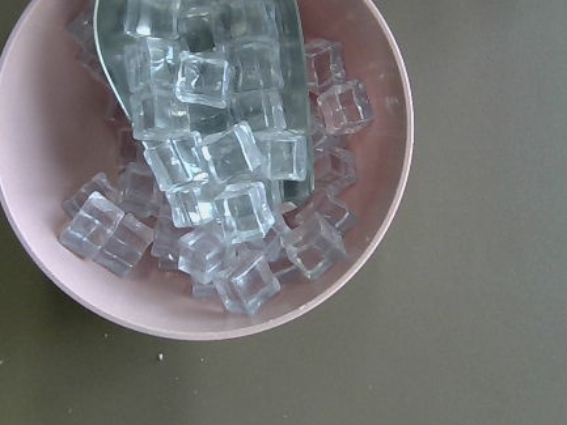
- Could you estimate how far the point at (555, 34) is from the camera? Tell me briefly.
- Approximately 38.2 cm.
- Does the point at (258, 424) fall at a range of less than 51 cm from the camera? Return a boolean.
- true
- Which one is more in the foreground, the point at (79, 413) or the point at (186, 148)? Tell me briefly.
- The point at (186, 148) sits closer.
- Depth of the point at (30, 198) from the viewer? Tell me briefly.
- Approximately 29.6 cm.
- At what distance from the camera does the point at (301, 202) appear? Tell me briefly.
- The depth is 30.6 cm.
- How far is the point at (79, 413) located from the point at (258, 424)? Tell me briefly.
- Somewhere around 11.0 cm.
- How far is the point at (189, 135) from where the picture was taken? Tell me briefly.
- Roughly 28.9 cm from the viewpoint.
